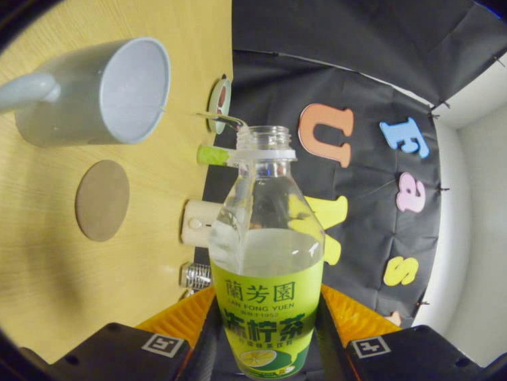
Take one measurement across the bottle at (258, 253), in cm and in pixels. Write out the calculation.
True size ≈ 5.6 cm
Endpoints: (209, 253), (323, 253)
Apparent size = 323 - 209 = 114 px
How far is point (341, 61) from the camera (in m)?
0.907
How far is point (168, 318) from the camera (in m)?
0.086
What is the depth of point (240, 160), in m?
0.107
